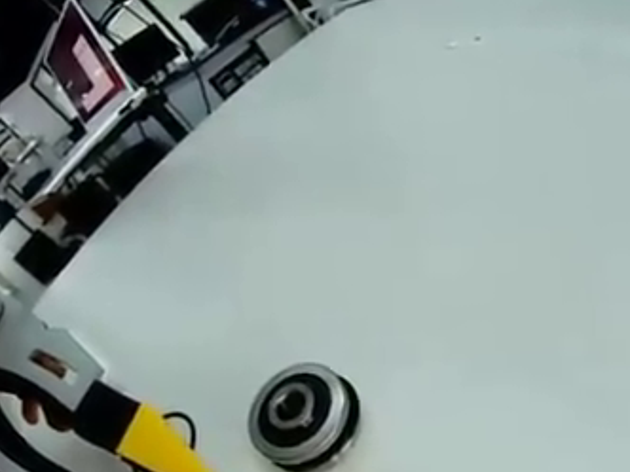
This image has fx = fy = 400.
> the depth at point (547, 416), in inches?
Approximately 4.5 in
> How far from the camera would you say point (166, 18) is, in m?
Approximately 3.080 m
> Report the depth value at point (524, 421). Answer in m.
Approximately 0.117 m
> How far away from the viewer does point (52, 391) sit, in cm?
Approximately 11.8 cm
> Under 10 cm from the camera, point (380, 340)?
No
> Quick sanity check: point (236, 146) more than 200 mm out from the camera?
Yes
